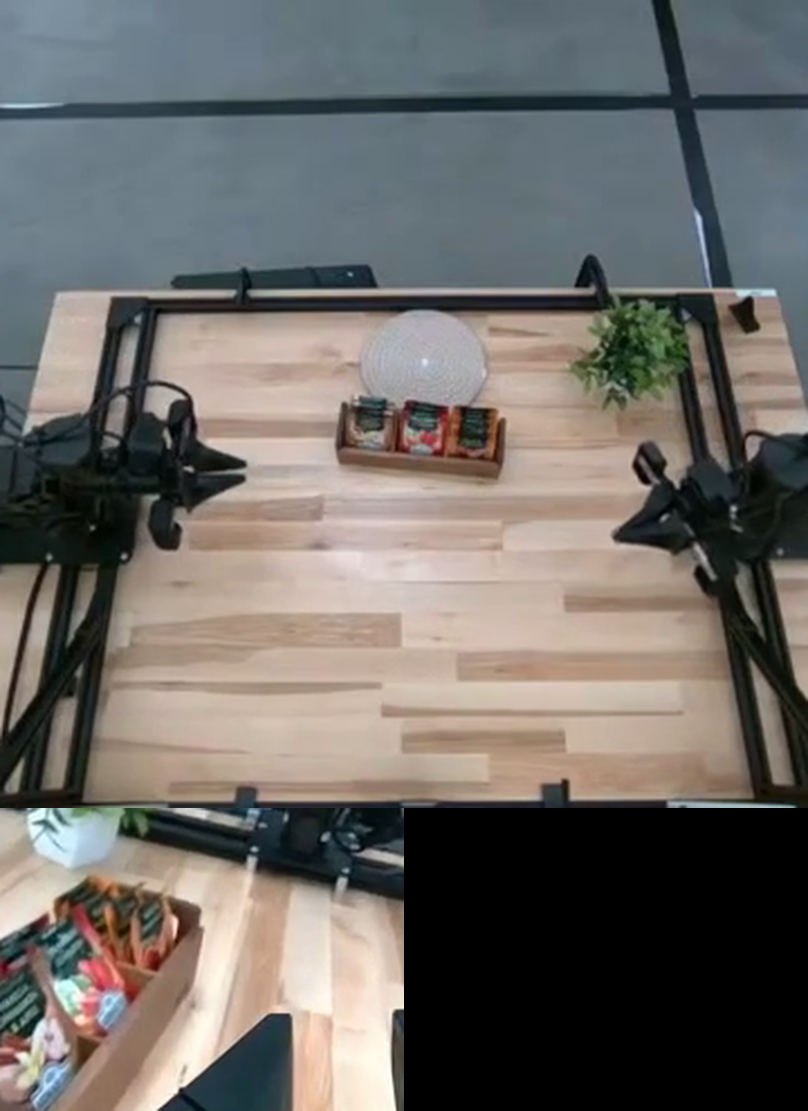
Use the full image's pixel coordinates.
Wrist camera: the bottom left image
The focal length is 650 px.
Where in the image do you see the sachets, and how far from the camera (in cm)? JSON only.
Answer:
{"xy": [56, 974], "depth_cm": 35.3}

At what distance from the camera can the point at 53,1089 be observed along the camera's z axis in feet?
0.998

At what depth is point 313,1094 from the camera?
40.2cm

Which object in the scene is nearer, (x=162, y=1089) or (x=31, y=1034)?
(x=31, y=1034)

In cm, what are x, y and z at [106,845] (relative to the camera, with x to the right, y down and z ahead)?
(-9.3, -11.5, 65.8)

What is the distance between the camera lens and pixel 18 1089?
28.6cm

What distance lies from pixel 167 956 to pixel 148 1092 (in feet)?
0.334

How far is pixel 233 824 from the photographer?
33.84 inches

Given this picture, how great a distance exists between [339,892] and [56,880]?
0.309 m

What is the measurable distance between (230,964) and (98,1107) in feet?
0.731

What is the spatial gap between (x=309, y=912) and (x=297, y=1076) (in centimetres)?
28.2

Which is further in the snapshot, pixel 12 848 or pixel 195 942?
pixel 12 848

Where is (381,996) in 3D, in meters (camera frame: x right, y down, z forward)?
(0.151, 0.031, 0.529)

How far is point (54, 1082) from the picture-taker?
0.307m

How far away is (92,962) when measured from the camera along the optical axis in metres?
0.378

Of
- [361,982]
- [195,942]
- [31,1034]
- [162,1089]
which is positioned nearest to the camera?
[31,1034]

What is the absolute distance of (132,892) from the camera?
0.447 m

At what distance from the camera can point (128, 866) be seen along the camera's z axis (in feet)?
2.229
